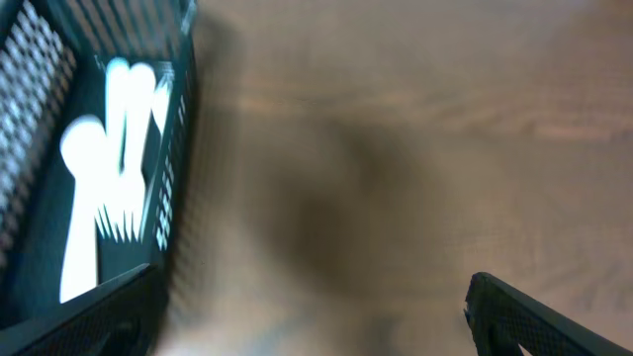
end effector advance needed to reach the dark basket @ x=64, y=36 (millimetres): 220
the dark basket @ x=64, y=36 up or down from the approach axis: up
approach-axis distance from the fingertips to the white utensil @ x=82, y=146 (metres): 0.179
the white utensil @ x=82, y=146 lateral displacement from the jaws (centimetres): 19.5 to the left
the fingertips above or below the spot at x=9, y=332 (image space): above
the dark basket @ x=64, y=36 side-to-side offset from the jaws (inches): 8.3 to the left
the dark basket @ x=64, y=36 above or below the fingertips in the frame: above
